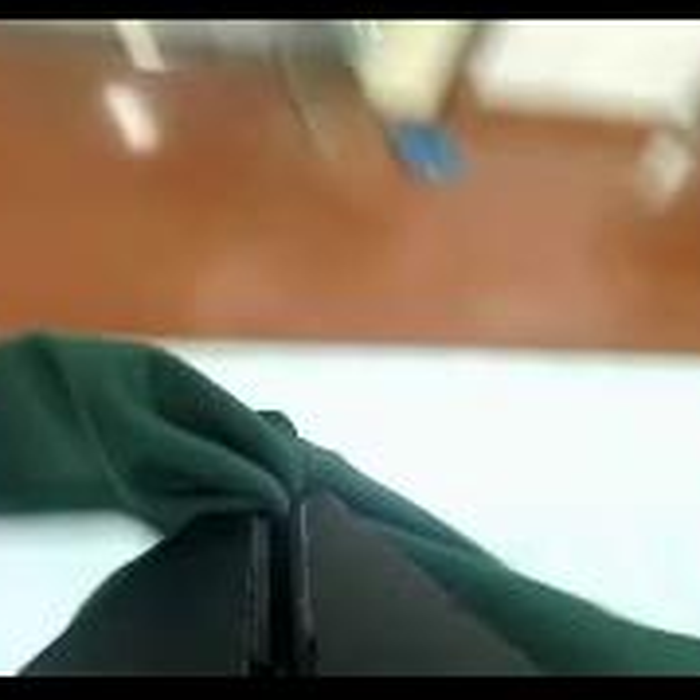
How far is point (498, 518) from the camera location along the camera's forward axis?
827 millimetres

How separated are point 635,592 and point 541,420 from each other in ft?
0.63

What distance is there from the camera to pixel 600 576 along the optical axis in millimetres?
821

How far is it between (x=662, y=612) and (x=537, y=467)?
0.16 metres

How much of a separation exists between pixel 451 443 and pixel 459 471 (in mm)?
31

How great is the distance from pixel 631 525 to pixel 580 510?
1.95 inches

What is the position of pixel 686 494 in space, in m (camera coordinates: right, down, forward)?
(0.322, 0.139, 0.922)

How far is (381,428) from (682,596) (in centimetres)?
29.7

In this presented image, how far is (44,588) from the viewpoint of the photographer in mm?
655

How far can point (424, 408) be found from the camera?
0.90m

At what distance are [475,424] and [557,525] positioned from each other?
0.402ft

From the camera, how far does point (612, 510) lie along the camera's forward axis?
2.878 ft

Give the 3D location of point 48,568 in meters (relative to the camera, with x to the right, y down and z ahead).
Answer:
(-0.218, 0.159, 0.667)

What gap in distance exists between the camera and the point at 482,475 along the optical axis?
0.86 metres

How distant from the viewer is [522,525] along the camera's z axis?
0.83 meters

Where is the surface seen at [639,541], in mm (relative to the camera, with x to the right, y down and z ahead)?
(259, 172, 858)

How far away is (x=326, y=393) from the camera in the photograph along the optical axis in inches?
34.68

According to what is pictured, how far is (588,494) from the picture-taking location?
0.88 meters
